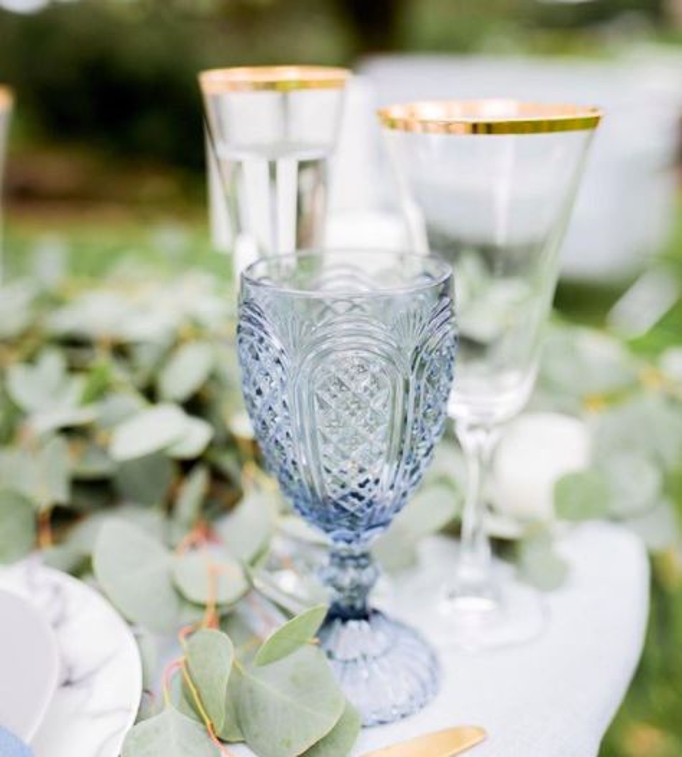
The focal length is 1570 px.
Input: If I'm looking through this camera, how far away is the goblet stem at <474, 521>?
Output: 64.4 centimetres.
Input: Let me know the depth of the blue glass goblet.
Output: 54.1 centimetres.
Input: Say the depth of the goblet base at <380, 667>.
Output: 58.5 centimetres.
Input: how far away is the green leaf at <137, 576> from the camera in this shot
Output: 59.0 centimetres.
